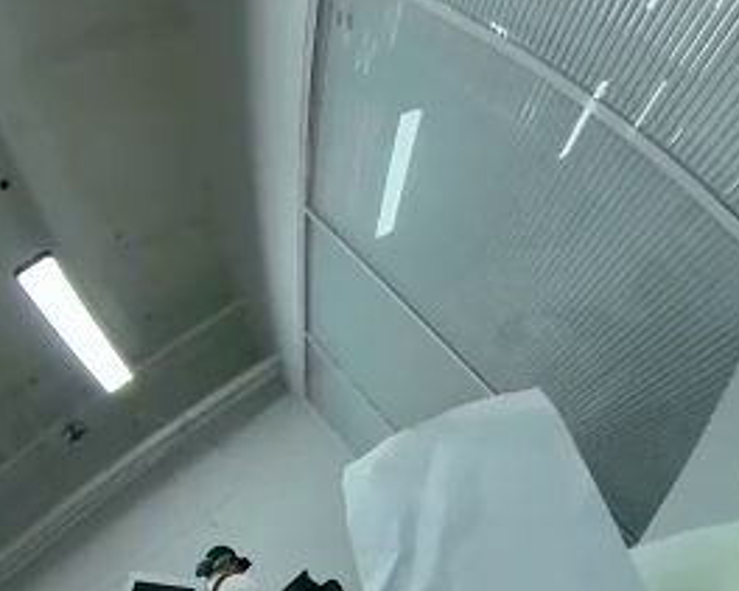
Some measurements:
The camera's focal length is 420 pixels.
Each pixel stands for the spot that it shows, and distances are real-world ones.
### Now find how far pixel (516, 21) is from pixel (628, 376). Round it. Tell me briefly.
About 104 cm apart.

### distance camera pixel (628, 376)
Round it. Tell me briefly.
Roughly 113 cm from the viewpoint.

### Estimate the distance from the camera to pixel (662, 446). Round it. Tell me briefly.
110 cm, roughly.

